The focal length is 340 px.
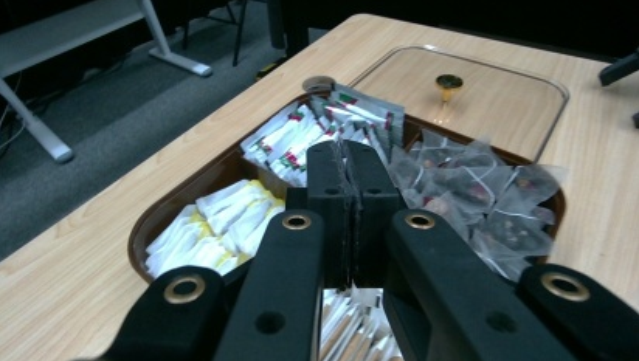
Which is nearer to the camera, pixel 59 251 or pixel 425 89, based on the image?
pixel 59 251

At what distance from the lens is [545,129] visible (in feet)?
1.28

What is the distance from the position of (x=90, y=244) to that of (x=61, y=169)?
144.7 cm

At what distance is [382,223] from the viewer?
0.285ft

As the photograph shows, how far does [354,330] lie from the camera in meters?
0.20

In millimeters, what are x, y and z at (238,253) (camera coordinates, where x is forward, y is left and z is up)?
(266, 64, -58)

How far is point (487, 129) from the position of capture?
0.40 meters

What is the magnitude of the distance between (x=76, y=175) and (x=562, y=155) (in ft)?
5.48

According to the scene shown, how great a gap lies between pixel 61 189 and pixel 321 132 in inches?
58.80

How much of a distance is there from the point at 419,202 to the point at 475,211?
0.129 ft

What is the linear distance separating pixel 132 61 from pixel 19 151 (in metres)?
0.85

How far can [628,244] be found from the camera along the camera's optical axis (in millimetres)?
287

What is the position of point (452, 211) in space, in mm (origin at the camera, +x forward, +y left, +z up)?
(241, -95, -22)

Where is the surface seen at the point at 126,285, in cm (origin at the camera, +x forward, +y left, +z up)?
(29.0, 16.8, -9.2)

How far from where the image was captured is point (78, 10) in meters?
1.84

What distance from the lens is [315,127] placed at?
32.5 centimetres

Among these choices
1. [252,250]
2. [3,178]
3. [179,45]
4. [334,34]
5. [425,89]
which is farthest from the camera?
[179,45]

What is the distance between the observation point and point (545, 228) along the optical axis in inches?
9.40

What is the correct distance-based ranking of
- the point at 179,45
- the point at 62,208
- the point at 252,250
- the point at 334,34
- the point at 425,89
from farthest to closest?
the point at 179,45
the point at 62,208
the point at 334,34
the point at 425,89
the point at 252,250

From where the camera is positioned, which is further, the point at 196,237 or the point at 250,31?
the point at 250,31

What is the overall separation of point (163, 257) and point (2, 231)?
145.2 centimetres

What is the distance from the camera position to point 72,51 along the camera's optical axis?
6.282ft

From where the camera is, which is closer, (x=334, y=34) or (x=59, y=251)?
(x=59, y=251)
